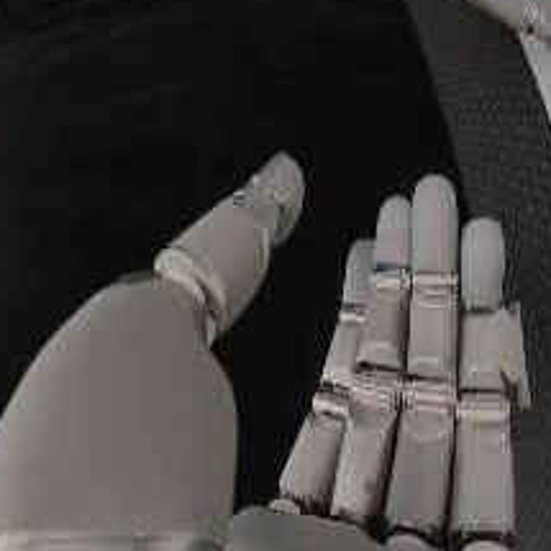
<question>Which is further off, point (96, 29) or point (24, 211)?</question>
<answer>Point (96, 29).</answer>
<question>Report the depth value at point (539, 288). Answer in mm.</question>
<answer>197 millimetres.</answer>
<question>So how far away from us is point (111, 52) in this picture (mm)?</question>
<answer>1130 millimetres.</answer>
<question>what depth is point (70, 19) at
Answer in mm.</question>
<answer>1298 millimetres.</answer>
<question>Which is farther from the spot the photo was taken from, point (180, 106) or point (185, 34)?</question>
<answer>Point (185, 34).</answer>
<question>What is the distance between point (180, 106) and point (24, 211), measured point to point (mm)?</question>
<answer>530 millimetres.</answer>
